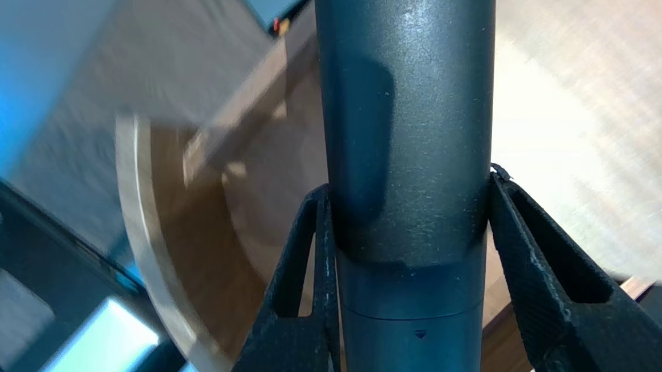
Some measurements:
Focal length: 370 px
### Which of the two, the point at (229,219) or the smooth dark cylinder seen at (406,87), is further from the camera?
the point at (229,219)

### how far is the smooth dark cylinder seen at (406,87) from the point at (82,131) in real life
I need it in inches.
35 inches

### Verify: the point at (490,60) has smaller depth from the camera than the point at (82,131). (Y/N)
Y

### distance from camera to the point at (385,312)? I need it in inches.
4 inches

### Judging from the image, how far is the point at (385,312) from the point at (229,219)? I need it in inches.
9 inches

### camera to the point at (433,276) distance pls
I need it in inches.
4 inches

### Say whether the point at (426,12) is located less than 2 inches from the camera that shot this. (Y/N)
N

